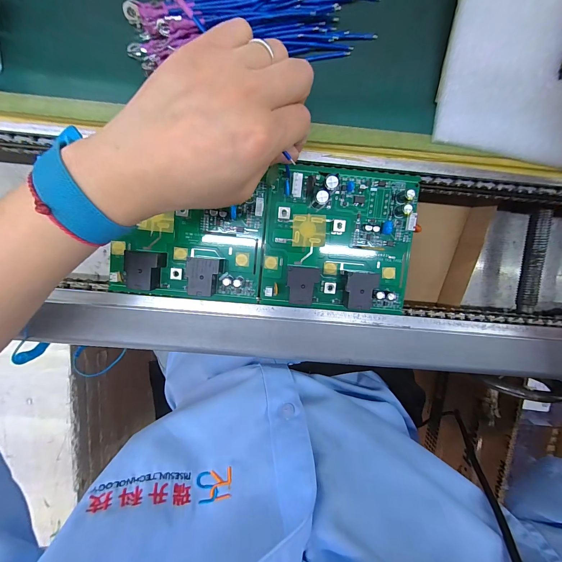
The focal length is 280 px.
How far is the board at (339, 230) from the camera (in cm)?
23.7
